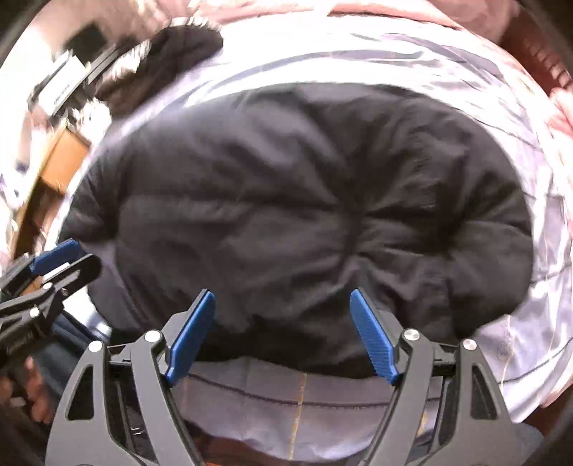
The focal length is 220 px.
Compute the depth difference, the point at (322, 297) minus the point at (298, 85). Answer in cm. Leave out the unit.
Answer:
-5.4
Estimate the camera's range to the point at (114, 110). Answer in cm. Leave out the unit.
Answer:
51.3
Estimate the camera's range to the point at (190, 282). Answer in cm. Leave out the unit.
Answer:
16.4
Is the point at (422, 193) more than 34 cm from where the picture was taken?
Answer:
no
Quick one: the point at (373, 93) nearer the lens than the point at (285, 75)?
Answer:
yes
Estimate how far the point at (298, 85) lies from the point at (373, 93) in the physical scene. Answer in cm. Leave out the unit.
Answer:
7.9
